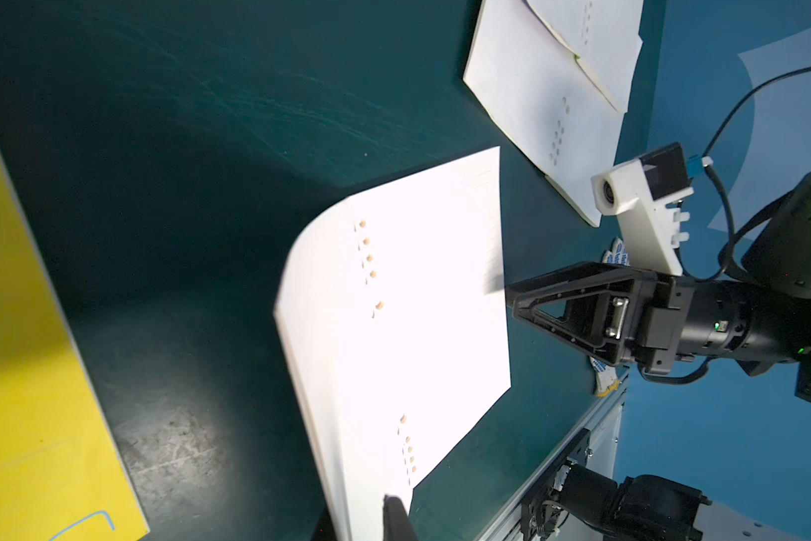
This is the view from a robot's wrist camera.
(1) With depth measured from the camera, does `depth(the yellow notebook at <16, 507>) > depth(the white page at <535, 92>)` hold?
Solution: No.
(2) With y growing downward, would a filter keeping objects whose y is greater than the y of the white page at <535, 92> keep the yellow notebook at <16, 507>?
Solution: Yes.
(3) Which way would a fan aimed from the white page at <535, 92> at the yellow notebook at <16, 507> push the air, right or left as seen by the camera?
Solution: Left.
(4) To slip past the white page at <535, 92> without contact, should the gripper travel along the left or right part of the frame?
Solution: Left.
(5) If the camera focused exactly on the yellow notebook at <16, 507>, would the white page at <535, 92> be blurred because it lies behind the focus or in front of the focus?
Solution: Behind the focus.
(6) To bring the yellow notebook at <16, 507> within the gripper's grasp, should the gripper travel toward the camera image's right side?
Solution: No.
